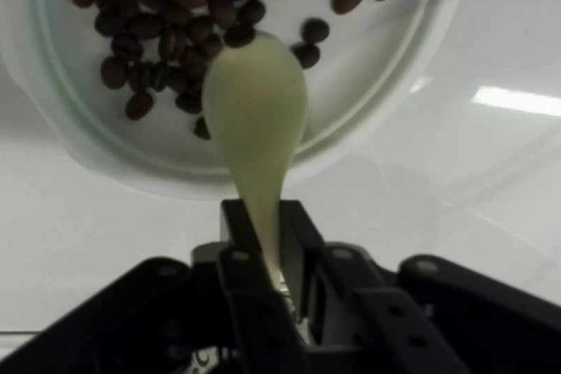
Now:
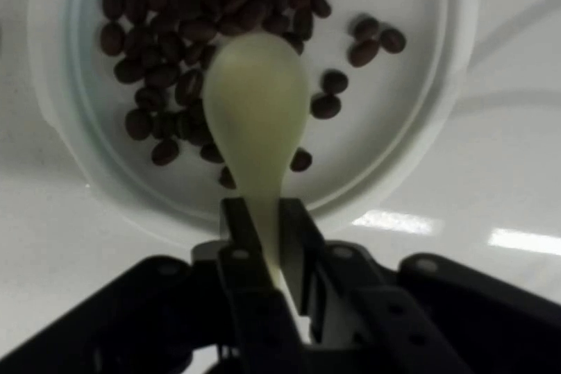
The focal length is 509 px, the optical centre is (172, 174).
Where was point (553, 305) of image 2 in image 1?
on the gripper
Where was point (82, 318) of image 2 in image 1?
on the gripper
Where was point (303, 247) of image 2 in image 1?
on the gripper
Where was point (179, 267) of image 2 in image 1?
on the gripper
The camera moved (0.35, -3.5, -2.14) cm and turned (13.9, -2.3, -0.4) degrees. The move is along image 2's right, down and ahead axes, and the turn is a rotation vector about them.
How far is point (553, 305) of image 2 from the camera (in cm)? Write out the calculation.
Same point in image 1: it moves with the camera, so can't triangulate
Depth by eye ≈ 10.5 cm
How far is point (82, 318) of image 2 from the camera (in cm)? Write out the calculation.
Same point in image 1: it moves with the camera, so can't triangulate
Depth by eye ≈ 10.3 cm
